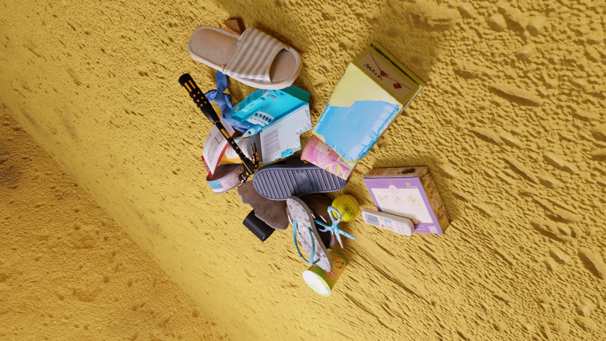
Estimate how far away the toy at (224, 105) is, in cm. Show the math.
Edge pixels: (217, 71), (243, 132)
Physical span parallel to the image plane ≈ 17.1 cm
Span in pixels = √((243 − 217)² + (132 − 71)²) = 66 px
Focal length ≈ 430 px
Depth = focal length × physical span / span in pixels = 430 × 17.1 / 66 = 111.4 cm
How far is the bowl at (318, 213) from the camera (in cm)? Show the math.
Edge pixels: (309, 194), (338, 243)
Physical span parallel to the image plane ≈ 15.0 cm
Span in pixels = √((338 − 309)² + (243 − 194)²) = 57 px
Depth = focal length × physical span / span in pixels = 430 × 15.0 / 57 = 113.2 cm
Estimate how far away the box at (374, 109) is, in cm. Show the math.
Edge pixels: (398, 60), (326, 144)
Physical span parallel to the image plane ≈ 20.8 cm
Span in pixels = √((398 − 326)² + (144 − 60)²) = 111 px
Depth = focal length × physical span / span in pixels = 430 × 20.8 / 111 = 80.6 cm
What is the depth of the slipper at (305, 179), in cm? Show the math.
Edge pixels: (257, 192), (341, 178)
Physical span parallel to the image plane ≈ 21.0 cm
Span in pixels = √((341 − 257)² + (192 − 178)²) = 85 px
Depth = focal length × physical span / span in pixels = 430 × 21.0 / 85 = 106.2 cm
